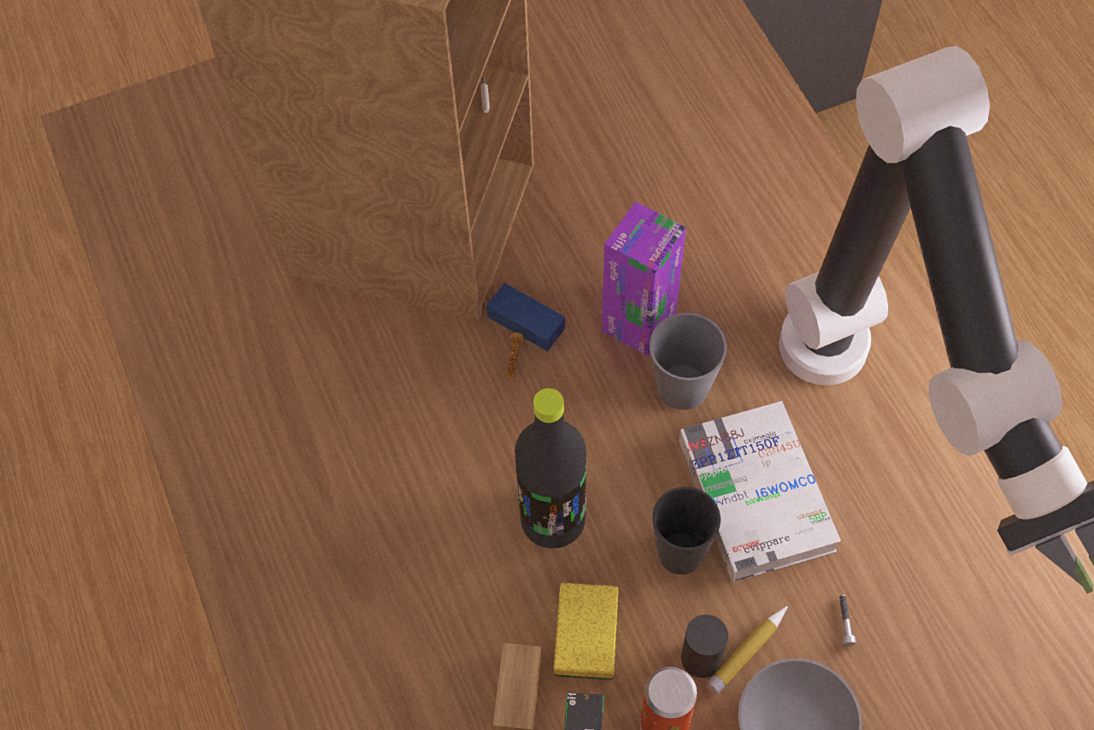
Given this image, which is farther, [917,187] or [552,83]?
[552,83]

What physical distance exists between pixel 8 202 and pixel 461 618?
156.1 centimetres

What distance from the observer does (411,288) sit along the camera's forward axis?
184.6cm

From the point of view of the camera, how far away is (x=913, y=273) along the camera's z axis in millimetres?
1892

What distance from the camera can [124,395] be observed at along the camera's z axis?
2601 mm

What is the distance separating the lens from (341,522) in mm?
1744

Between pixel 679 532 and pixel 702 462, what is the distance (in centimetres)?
8.6

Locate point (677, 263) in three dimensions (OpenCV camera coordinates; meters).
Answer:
(0.153, -0.119, 1.741)

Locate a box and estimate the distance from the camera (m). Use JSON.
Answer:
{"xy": [641, 275], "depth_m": 1.692}

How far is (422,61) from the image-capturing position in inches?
56.82

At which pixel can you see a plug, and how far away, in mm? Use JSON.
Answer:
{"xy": [485, 96], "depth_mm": 1784}

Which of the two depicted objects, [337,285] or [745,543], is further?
[337,285]

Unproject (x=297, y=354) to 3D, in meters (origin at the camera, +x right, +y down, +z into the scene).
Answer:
(-0.310, -0.013, 1.852)

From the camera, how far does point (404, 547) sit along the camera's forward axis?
1.727 metres

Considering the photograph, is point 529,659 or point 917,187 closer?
point 917,187

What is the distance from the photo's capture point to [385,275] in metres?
1.836

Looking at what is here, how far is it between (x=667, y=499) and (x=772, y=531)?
0.136 meters

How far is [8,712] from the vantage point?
7.667 ft

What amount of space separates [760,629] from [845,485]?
0.215 m
